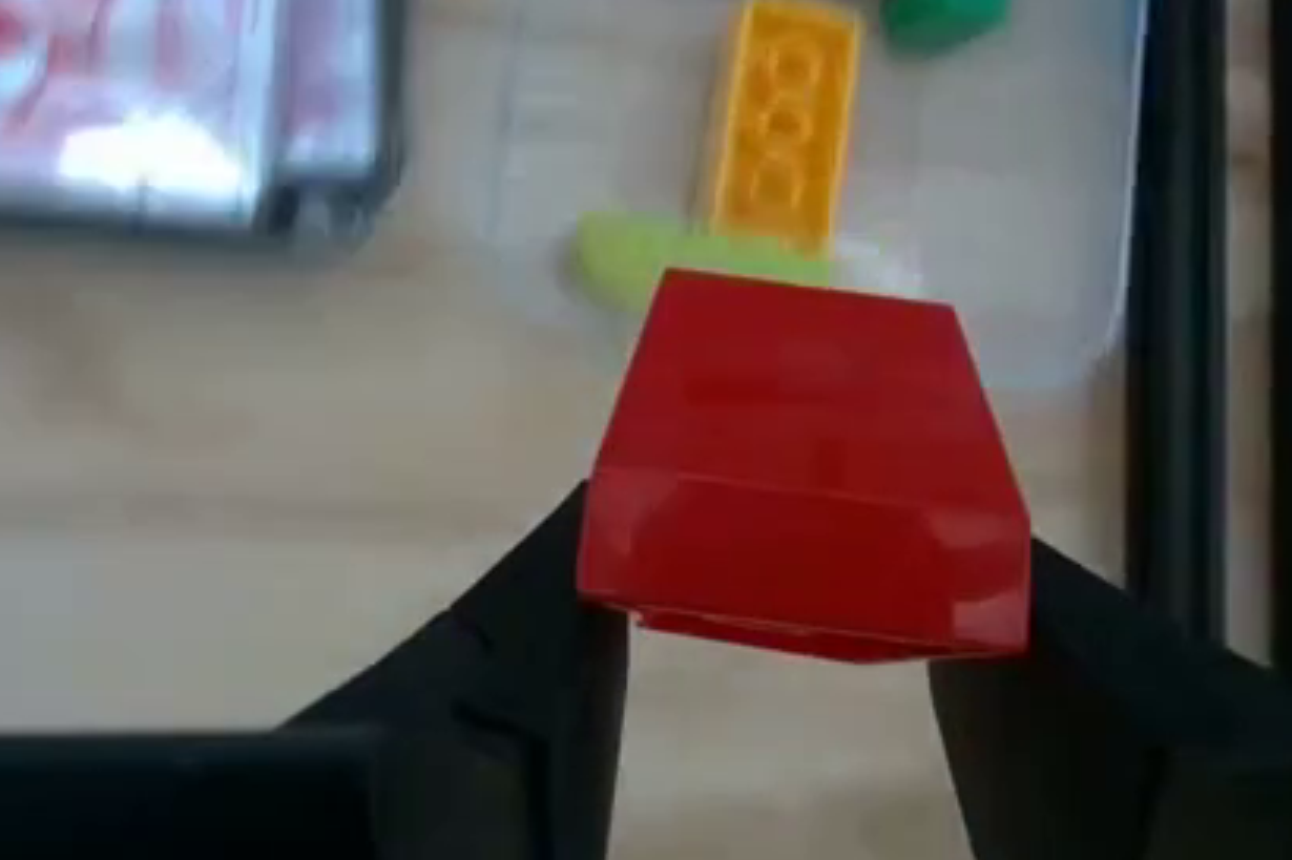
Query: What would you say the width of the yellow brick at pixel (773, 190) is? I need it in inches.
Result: 1.3 inches
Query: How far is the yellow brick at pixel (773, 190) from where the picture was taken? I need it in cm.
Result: 26.0 centimetres
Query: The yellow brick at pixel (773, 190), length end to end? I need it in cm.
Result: 6.1 centimetres
